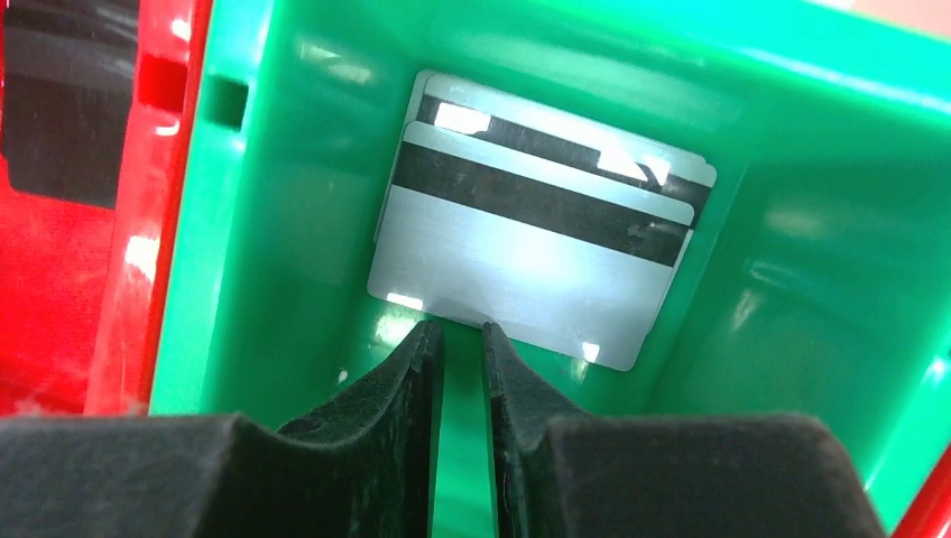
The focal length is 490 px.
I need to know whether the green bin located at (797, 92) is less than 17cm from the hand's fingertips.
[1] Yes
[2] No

1

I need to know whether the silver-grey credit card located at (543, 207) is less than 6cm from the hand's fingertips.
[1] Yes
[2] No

1

